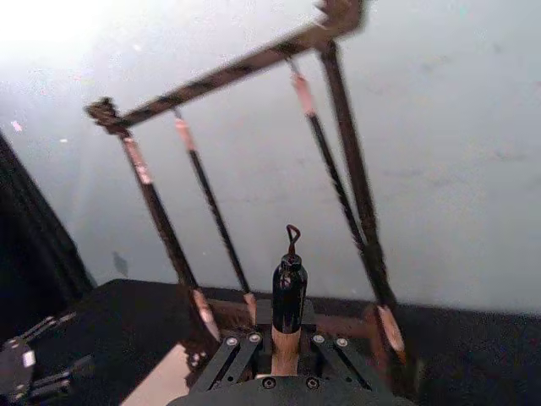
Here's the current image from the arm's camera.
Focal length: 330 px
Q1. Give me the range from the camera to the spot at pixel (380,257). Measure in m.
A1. 0.250

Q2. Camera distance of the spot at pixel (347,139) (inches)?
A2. 8.7

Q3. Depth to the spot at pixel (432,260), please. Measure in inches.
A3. 15.9

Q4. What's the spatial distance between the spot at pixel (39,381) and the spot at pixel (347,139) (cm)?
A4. 40.0

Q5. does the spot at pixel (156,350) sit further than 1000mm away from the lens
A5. no

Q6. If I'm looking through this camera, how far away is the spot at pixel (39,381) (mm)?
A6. 353

